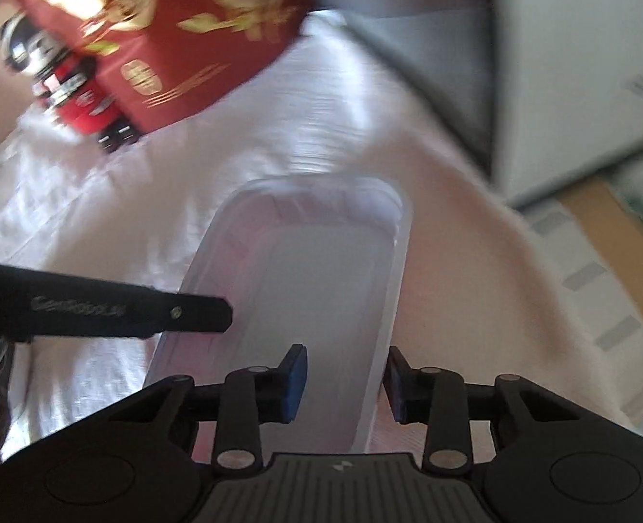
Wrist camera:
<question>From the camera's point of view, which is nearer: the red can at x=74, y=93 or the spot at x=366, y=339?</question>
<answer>Pretty sure it's the spot at x=366, y=339.</answer>
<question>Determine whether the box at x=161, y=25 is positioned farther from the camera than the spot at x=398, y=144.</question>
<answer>Yep</answer>
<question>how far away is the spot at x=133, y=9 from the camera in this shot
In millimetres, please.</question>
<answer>Approximately 237 millimetres.</answer>
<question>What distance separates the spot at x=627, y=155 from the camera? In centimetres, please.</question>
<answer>Close to 15.9 centimetres.</answer>
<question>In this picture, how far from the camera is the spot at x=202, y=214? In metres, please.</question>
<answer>Roughly 0.268 metres.</answer>
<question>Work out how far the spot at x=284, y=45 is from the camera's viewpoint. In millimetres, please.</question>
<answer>Looks like 353 millimetres.</answer>
